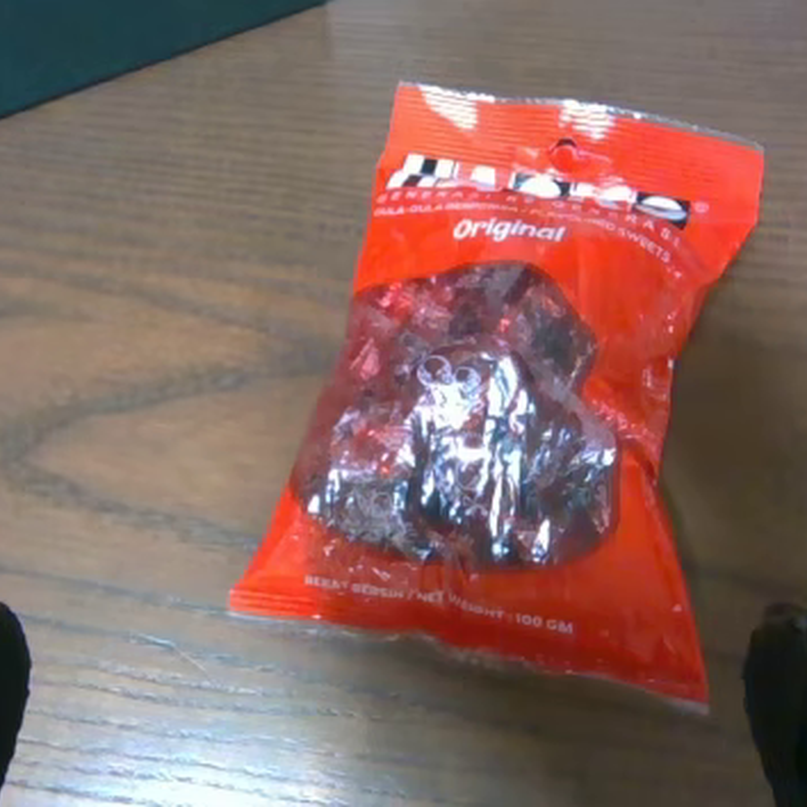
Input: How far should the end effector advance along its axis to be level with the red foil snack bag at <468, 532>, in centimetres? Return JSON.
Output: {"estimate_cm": 7.1}
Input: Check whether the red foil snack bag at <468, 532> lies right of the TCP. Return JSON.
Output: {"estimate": true}
